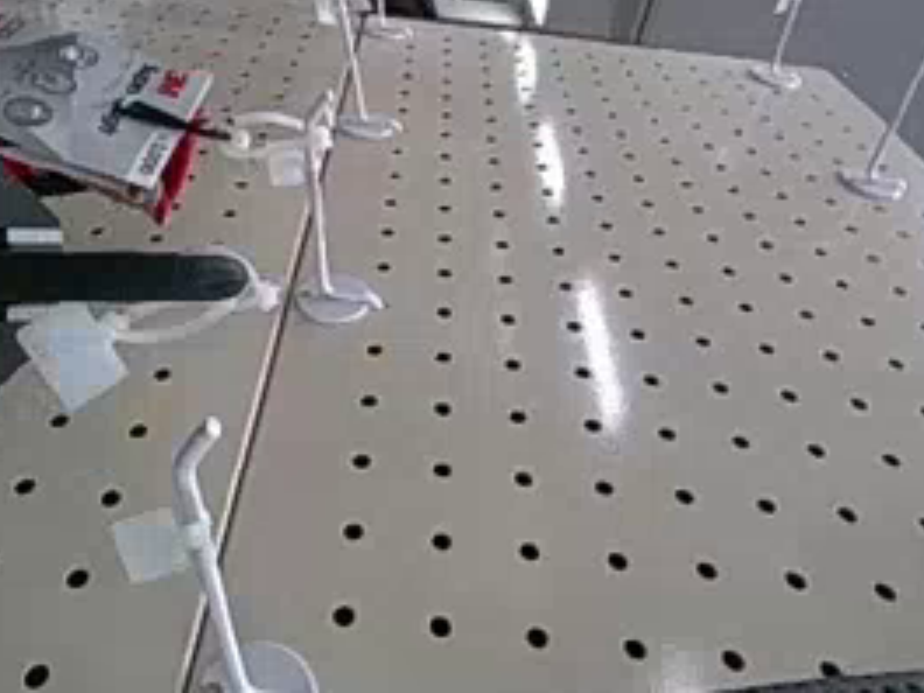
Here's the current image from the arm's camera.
1. Which has more distance from the camera: the pegboard at column 656, row 467 or the white tag at column 148, row 540? Reply in plain English.
The pegboard, I'd say.
2. For a two-finger grasp, how wide is the white tag at column 148, row 540, in mm? A rough figure will do. Reply in plain English.
Just about 13 mm.
3. distance from the pegboard at column 656, row 467 to the white tag at column 148, row 540, in mm? A rough figure will do. Reply in plain English.
Straight line: 193 mm.
